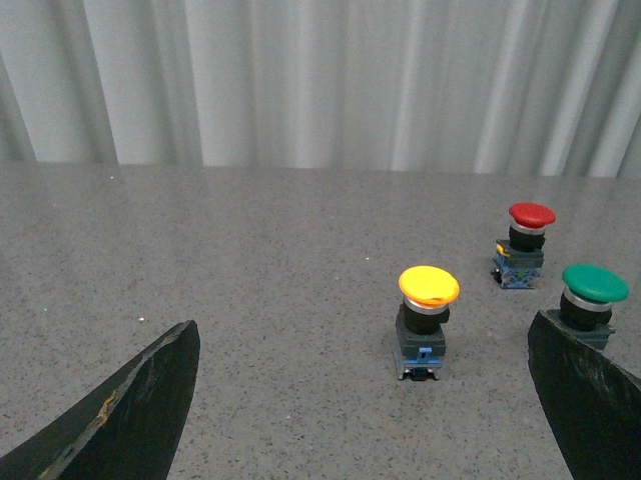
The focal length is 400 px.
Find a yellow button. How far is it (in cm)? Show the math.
Pixel: (428, 285)
Edges: (399, 276), (456, 295)
Size in the image = sqrt((456 - 399)^2 + (295 - 276)^2) = 60 px
Actual size: about 3.8 cm
Distance from the camera = focal length * actual size / size in the image = 400 * 3.8 / 60 = 25.3 cm
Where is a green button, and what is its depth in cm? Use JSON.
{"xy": [593, 282], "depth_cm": 26.1}
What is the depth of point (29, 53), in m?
0.613
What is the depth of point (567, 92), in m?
0.612
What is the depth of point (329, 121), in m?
0.654
